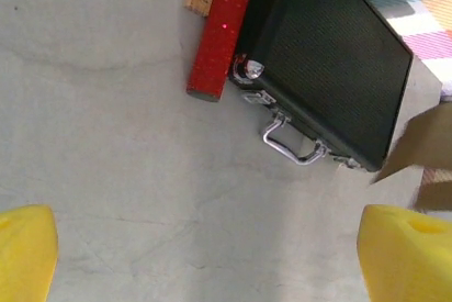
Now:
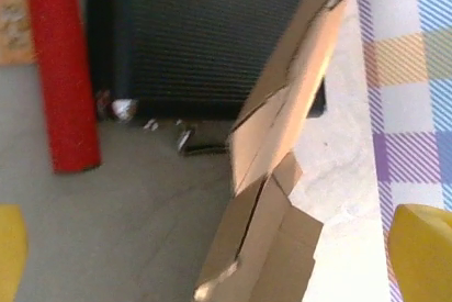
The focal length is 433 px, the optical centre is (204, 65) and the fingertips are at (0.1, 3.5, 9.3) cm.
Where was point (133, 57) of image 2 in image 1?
[271, 41]
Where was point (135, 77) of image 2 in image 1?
[267, 55]
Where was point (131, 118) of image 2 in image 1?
[253, 78]
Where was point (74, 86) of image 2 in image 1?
[225, 40]
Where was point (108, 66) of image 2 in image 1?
[252, 39]
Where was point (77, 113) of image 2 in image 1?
[219, 58]
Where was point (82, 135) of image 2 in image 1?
[216, 74]
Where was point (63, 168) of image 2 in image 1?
[194, 88]
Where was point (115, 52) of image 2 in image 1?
[262, 32]
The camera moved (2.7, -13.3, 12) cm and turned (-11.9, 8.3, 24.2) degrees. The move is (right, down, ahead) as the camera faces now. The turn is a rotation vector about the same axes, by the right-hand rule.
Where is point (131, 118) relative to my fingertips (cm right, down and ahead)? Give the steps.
In image 1: (253, 78)
Lens distortion: small
With the camera's turn undone = (253, 78) rotated by (11.9, -8.3, -24.2) degrees = (174, -19)
Disparity in y = -19 - 118 = -137 px
Pixels from centre = -19 - 65 = -84 px
Depth = (focal length * move down - pixels from centre * move ahead) / disparity = (433 * (-13.3) - (-84) * 12) / (-137) = (-5758.9 - (-1008)) / (-137) = -4750.9 / (-137) = 34.7 cm
Right of the camera = (x - centre x) * depth / focal length = (131 - 204) * 34.7 / 433 = -5.9 cm
Down from the camera = (y - centre y) * depth / focal length = (118 - 65) * 34.7 / 433 = 4.2 cm
From the fingertips = (right, down, depth) - fingertips = (-5.9, 4.2, 34.7) - (0.1, 3.5, 9.3) = (-6.0, 0.7, 25.4) cm
Between the fingers? no
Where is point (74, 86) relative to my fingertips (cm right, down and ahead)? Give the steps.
In image 1: (225, 40)
Lens distortion: small
With the camera's turn undone = (225, 40) rotated by (11.9, -8.3, -24.2) degrees = (131, -44)
Disparity in y = -44 - 86 = -130 px
Pixels from centre = -44 - 65 = -109 px
Depth = (focal length * move down - pixels from centre * move ahead) / disparity = (433 * (-13.3) - (-109) * 12) / (-130) = (-5758.9 - (-1308)) / (-130) = -4450.9 / (-130) = 34.2 cm
Right of the camera = (x - centre x) * depth / focal length = (74 - 204) * 34.2 / 433 = -10.3 cm
Down from the camera = (y - centre y) * depth / focal length = (86 - 65) * 34.2 / 433 = 1.7 cm
From the fingertips = (right, down, depth) - fingertips = (-10.3, 1.7, 34.2) - (0.1, 3.5, 9.3) = (-10.4, -1.8, 24.9) cm
Between the fingers? no
